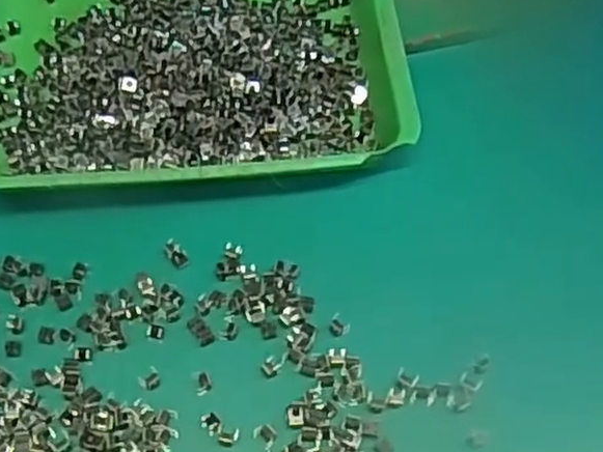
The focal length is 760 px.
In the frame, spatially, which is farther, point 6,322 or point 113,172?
point 113,172

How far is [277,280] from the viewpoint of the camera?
33.1cm

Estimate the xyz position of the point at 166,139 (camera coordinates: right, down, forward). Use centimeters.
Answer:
(-6.3, -4.0, 35.3)

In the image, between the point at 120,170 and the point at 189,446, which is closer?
the point at 189,446

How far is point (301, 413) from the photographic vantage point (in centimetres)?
29.7

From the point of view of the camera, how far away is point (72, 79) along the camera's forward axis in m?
0.367

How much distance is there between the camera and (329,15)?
0.410m

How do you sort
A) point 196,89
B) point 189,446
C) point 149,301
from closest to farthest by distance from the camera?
1. point 189,446
2. point 149,301
3. point 196,89

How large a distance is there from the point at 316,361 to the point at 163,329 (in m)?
0.066

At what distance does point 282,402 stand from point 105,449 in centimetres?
7.3

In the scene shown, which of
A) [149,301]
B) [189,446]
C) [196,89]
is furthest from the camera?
[196,89]

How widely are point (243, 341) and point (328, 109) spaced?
0.129 meters

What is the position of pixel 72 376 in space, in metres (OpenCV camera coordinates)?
(-0.094, 0.061, 0.297)

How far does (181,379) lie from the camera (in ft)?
0.998

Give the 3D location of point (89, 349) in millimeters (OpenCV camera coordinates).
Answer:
(-89, 52, 307)

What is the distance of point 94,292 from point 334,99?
0.500 ft

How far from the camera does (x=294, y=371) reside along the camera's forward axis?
0.311 meters

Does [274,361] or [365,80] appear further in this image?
[365,80]

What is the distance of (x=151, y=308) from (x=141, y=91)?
109mm

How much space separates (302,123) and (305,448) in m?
0.160

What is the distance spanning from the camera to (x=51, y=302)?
0.318m

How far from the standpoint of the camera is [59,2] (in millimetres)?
397

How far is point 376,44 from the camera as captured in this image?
392 mm
